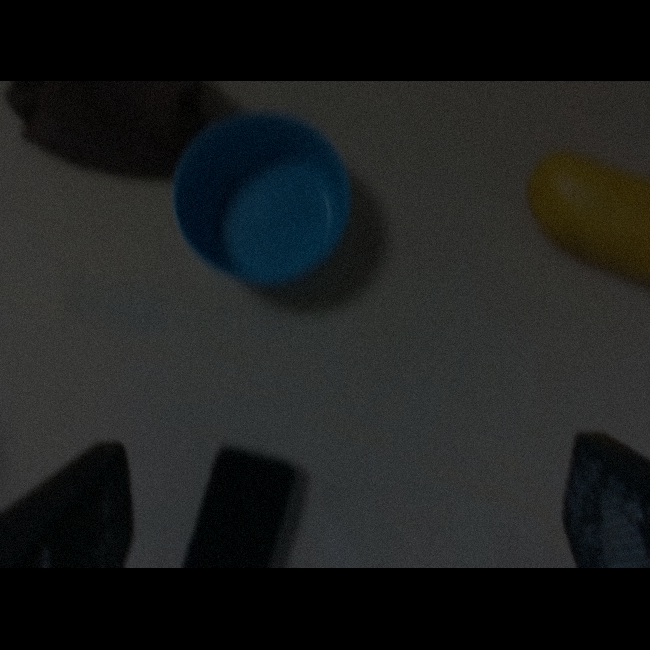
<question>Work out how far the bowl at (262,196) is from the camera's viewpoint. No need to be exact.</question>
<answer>~17 in</answer>
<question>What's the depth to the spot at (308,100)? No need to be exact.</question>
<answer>~18 in</answer>
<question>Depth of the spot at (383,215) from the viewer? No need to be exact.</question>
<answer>~17 in</answer>
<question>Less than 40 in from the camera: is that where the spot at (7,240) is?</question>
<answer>yes</answer>
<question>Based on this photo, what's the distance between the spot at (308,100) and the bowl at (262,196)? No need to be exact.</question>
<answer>~3 in</answer>
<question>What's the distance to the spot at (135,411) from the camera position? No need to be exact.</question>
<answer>~17 in</answer>
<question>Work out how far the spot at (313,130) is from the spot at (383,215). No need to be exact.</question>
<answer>~3 in</answer>
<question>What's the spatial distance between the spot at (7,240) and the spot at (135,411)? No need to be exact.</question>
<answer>~6 in</answer>
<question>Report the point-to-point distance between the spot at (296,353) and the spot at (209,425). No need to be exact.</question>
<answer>~3 in</answer>
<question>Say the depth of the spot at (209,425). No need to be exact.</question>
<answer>~17 in</answer>
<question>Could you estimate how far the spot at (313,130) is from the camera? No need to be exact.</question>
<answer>~16 in</answer>
